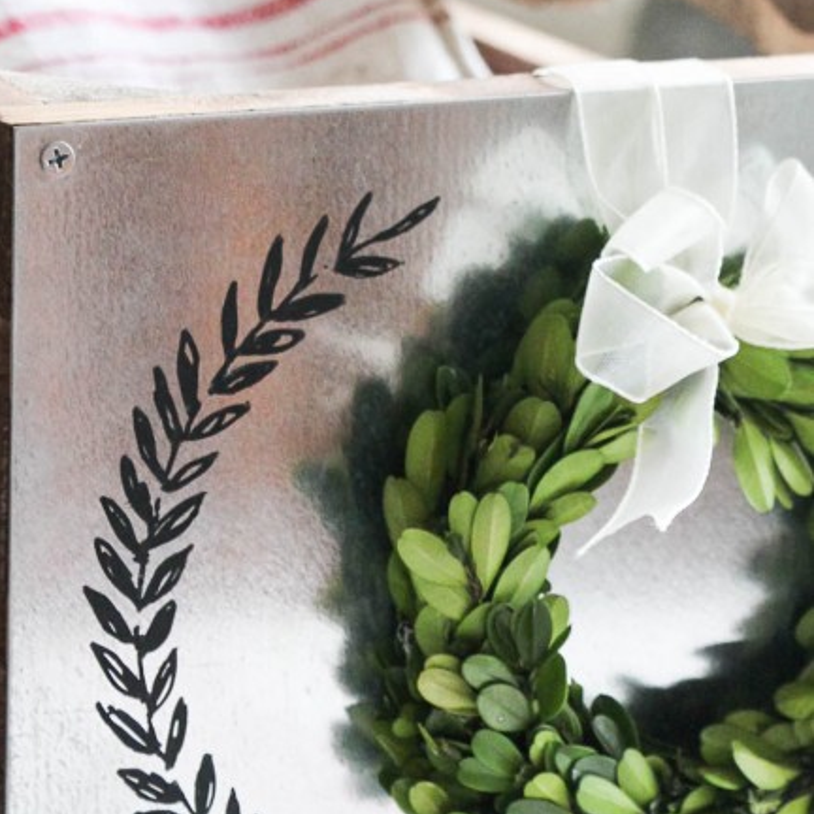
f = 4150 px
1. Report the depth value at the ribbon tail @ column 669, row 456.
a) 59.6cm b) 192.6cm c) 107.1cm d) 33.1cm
c)
